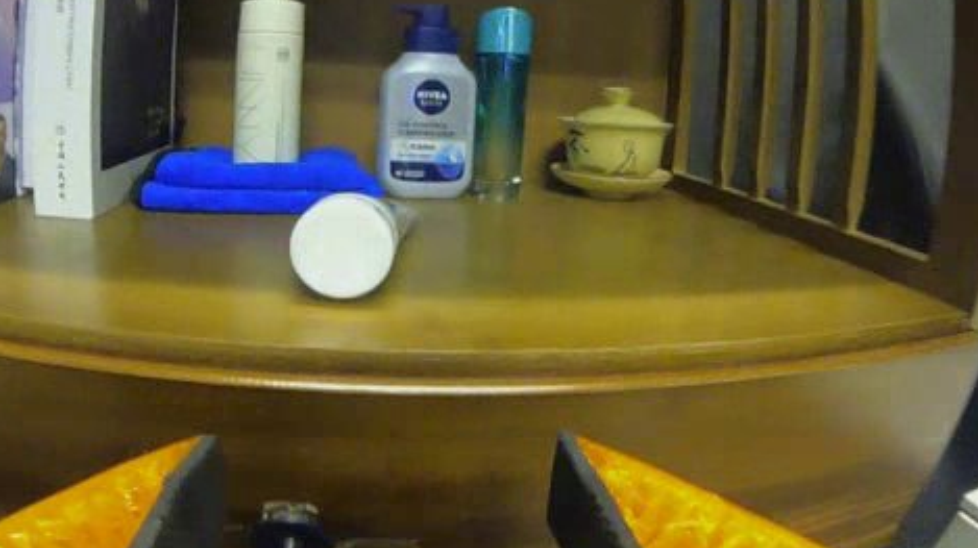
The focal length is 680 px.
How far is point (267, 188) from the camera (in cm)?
35.6
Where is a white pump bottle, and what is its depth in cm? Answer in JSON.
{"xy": [274, 15], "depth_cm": 40.9}
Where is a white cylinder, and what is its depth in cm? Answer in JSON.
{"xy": [349, 230], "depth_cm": 23.2}
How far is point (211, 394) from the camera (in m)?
0.174
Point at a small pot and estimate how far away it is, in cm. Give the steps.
Pixel: (616, 140)
Edge pixels: (561, 120), (664, 140)
Size in the image = √((664 − 561)² + (140 − 120)²) = 105 px
Actual size ≈ 7.0 cm
Distance = focal length × actual size ÷ size in the image = 680 × 7.0 ÷ 105 = 45.3 cm
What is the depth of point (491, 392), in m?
0.177
